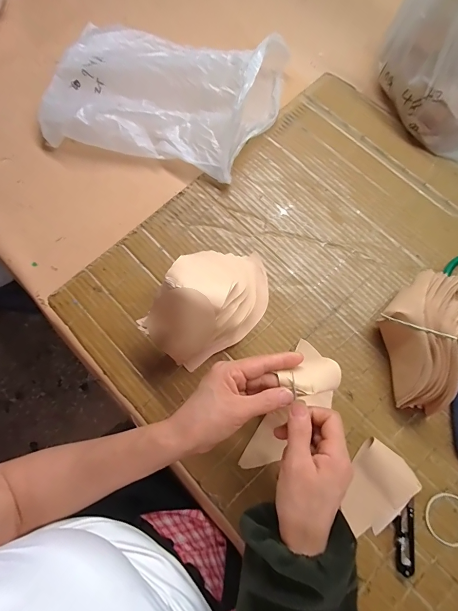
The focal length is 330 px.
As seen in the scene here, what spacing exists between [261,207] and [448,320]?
291mm

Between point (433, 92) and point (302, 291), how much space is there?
33.2 cm

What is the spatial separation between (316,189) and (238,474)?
16.47 inches

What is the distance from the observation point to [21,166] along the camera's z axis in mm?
537

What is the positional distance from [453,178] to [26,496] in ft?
2.290

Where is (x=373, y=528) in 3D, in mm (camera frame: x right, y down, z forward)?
(170, 261, 385)

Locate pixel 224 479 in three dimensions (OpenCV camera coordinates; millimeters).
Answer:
(-6, 213, 403)

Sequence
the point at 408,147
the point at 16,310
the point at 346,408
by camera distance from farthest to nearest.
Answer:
the point at 16,310
the point at 408,147
the point at 346,408

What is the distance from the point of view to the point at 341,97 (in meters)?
0.559

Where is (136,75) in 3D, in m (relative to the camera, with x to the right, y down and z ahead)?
(-0.147, -0.364, 0.521)

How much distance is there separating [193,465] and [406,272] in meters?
0.390

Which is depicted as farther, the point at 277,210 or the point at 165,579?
the point at 277,210

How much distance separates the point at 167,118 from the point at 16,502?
532 mm

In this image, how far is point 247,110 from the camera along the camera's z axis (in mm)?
536

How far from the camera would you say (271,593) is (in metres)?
0.259

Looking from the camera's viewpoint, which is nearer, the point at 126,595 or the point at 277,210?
the point at 126,595

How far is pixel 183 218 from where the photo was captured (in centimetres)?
50.3

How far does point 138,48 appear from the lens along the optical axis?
0.584 metres

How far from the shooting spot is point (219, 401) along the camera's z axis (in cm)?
30.7

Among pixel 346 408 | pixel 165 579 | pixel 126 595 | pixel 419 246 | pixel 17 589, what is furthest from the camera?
pixel 419 246

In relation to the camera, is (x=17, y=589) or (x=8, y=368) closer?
(x=17, y=589)

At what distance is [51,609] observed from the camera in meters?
0.192

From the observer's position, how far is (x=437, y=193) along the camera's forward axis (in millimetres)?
506
